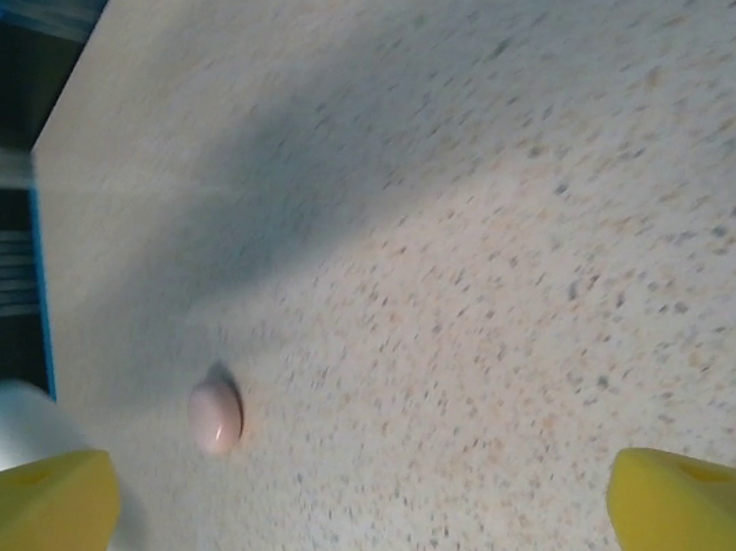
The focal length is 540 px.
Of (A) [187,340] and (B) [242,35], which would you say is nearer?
(B) [242,35]

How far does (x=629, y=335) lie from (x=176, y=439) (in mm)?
361

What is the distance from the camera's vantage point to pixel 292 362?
0.308 m

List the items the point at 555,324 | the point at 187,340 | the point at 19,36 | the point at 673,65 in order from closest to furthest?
the point at 673,65 → the point at 555,324 → the point at 187,340 → the point at 19,36

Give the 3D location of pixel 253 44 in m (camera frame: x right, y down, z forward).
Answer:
(-0.071, -0.143, 0.329)

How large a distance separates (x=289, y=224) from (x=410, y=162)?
0.095 m

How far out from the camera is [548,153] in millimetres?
194

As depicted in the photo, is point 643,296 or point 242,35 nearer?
point 643,296

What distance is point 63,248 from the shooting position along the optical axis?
646mm

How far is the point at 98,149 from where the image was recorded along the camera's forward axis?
542 millimetres

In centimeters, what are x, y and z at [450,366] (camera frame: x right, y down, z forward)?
(3.5, 3.8, 22.8)

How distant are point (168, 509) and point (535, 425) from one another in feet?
1.180

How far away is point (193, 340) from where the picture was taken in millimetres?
399

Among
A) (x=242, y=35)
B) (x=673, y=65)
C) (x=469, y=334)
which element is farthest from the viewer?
(x=242, y=35)

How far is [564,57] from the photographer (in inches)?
7.43

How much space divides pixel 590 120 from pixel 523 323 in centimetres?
7.5

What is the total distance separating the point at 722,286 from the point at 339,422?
0.186 meters

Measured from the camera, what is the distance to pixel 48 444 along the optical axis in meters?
0.138

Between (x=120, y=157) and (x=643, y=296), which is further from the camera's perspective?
(x=120, y=157)

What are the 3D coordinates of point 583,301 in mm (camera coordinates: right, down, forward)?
(74, 9, 186)

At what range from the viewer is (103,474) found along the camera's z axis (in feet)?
0.293

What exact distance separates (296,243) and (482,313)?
12.7 centimetres

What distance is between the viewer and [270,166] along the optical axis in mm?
319
